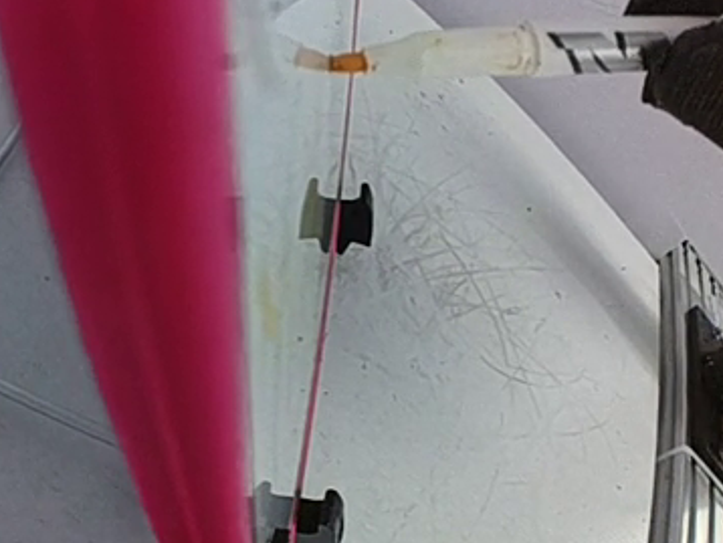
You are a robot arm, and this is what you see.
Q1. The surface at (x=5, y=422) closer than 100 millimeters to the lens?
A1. no

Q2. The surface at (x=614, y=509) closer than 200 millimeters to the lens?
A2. no

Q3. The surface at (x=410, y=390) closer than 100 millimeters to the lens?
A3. no

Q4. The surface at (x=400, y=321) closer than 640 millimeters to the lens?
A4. yes

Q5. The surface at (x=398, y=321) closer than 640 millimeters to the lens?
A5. yes

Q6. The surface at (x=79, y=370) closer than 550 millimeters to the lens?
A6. yes

